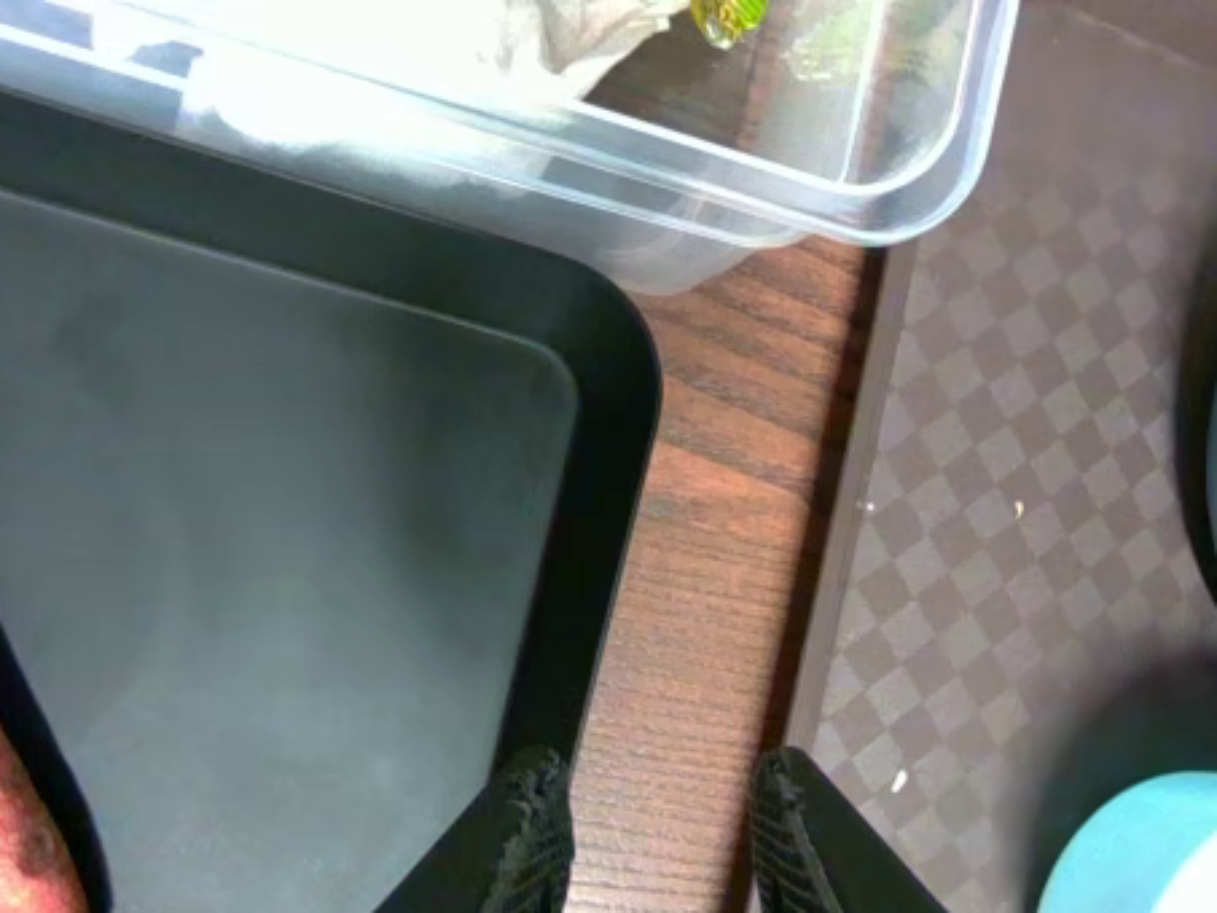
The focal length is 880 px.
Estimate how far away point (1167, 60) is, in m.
0.258
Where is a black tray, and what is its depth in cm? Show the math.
Location: (245, 414)
Edge pixels: (54, 813), (248, 170)
Size in pixels = √((248 − 54)² + (813 − 170)²) = 672 px
Physical size ≈ 14.0 cm
Depth = focal length × physical size ÷ size in pixels = 880 × 14.0 ÷ 672 = 18.3 cm
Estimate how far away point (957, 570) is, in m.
0.238
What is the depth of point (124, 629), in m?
0.186
